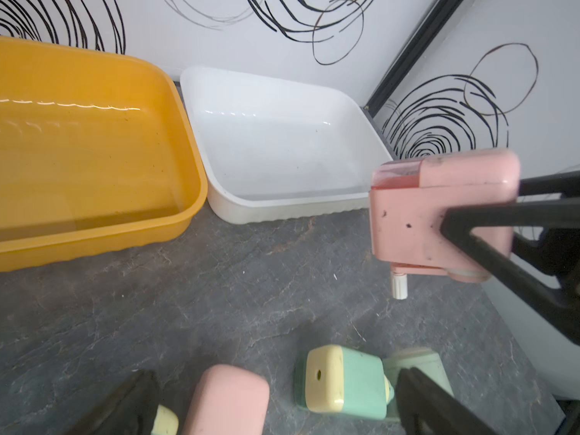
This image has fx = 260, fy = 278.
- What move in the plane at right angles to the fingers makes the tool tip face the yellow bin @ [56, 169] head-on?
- Left 0.259 m, up 0.014 m.
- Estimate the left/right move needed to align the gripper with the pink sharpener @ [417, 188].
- Right 0.089 m.
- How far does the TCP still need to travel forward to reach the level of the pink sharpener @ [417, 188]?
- 0.092 m.
